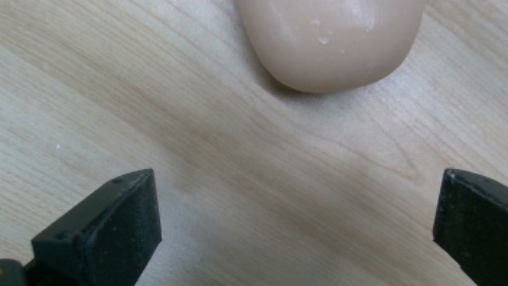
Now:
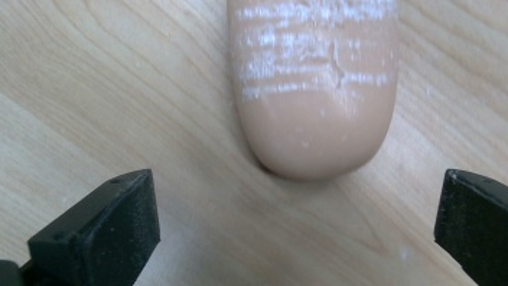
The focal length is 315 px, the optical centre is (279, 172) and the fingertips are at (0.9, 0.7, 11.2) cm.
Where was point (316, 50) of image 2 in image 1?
out of view
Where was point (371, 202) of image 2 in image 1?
[402, 122]
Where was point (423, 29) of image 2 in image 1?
out of view
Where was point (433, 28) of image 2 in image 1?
out of view
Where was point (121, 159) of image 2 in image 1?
[115, 94]
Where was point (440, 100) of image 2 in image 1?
out of view
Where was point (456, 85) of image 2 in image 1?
out of view
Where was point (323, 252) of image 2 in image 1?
[353, 185]
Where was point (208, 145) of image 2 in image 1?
[210, 68]
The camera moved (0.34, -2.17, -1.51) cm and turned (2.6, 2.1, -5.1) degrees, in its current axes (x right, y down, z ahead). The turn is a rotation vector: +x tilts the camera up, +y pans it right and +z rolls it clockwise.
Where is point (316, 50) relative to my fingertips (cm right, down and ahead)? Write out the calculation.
Match in image 1: out of view, so can't triangulate
Depth: about 9.5 cm
Right of the camera = (x - centre x) * depth / focal length = (316 - 279) * 9.5 / 315 = 1.1 cm
Down from the camera = (y - centre y) * depth / focal length = (50 - 172) * 9.5 / 315 = -3.7 cm
From the fingertips = (right, down, depth) - fingertips = (1.1, -3.7, 9.5) - (0.9, 0.7, 11.2) = (0.2, -4.4, -1.7) cm
Between the fingers? no
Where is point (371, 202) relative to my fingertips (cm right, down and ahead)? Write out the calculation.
Match in image 1: (402, 122)
Lens distortion: small
Corrected for the turn = (402, 122) rotated by (-2.6, -2.1, 5.1) degrees = (392, 148)
Shift in y = 148 - 202 = -54 px
Pixels from centre = 148 - 172 = -24 px
Depth = (focal length * move down - pixels from centre * move ahead) / shift = (315 * (-2.17) - (-24) * (-1.51)) / (-54) = (-683.55 - 36.24) / (-54) = -719.79 / (-54) = 13.3 cm
Right of the camera = (x - centre x) * depth / focal length = (371 - 279) * 13.3 / 315 = 3.9 cm
Down from the camera = (y - centre y) * depth / focal length = (202 - 172) * 13.3 / 315 = 1.3 cm
From the fingertips = (right, down, depth) - fingertips = (3.9, 1.3, 13.3) - (0.9, 0.7, 11.2) = (3.0, 0.6, 2.1) cm
Between the fingers? no
